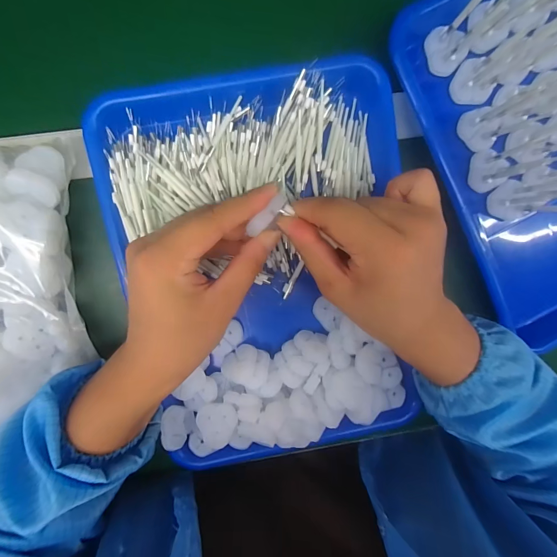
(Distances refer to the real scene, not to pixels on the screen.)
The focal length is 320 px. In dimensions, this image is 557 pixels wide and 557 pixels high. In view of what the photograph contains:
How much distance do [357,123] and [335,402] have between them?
25.0cm

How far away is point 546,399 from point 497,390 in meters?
0.061

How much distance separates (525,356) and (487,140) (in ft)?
0.619

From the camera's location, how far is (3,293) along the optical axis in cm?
25.0

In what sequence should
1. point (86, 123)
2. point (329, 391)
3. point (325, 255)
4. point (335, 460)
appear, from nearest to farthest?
point (325, 255), point (86, 123), point (329, 391), point (335, 460)

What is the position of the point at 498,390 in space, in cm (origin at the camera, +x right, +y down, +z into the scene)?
(16.2, 8.2, 23.7)

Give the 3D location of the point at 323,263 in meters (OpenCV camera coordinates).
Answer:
(0.031, -0.010, 0.218)

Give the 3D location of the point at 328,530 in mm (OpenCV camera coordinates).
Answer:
(42, 212, 271)

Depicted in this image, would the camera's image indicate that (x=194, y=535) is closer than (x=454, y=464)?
Yes

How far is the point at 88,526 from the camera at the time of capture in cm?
24.5

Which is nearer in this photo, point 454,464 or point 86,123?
point 86,123

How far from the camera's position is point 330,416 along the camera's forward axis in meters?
0.289

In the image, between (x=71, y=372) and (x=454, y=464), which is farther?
(x=454, y=464)

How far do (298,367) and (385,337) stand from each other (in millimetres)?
90

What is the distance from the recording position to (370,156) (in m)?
0.291

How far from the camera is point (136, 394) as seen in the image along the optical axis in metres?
0.217

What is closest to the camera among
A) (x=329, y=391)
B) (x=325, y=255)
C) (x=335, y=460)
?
(x=325, y=255)

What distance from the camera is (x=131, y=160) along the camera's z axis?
0.854ft

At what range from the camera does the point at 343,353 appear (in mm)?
294

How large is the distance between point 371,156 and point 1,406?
14.36 inches

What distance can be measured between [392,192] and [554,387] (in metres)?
0.213

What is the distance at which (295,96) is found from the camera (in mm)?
261

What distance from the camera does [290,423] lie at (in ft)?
0.912
